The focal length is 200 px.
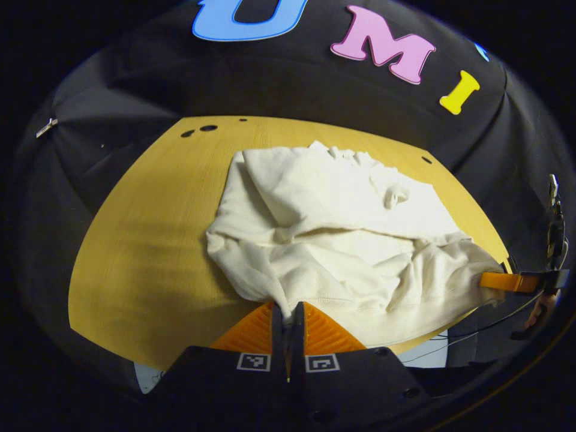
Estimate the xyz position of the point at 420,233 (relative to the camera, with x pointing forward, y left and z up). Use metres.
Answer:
(0.281, -0.234, -0.034)

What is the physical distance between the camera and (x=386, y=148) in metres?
0.586

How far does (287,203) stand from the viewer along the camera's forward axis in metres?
0.228

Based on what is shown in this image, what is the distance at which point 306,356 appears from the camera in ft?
0.210

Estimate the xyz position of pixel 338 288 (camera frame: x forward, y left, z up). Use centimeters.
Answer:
(17.4, -5.0, -8.1)

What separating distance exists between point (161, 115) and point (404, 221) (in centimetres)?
77.6

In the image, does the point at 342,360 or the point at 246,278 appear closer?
the point at 342,360

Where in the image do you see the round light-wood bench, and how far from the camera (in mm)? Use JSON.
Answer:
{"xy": [147, 240], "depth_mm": 218}

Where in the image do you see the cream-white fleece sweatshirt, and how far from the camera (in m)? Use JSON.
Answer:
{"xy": [339, 240], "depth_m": 0.252}

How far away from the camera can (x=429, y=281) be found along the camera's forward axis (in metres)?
0.195

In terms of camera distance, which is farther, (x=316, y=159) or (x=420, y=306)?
(x=316, y=159)

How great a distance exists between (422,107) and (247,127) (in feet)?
2.152

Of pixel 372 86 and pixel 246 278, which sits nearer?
pixel 246 278

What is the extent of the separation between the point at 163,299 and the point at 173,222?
12.9 cm

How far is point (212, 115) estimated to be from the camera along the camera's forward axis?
555mm

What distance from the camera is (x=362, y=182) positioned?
34.6 cm

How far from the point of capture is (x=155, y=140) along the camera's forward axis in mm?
497

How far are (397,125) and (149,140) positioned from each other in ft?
3.007

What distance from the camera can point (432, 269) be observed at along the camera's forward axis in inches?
8.05
